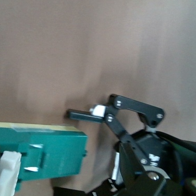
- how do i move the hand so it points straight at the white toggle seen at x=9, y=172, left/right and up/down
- Left 3.1 centimeters / down 0.1 centimeters
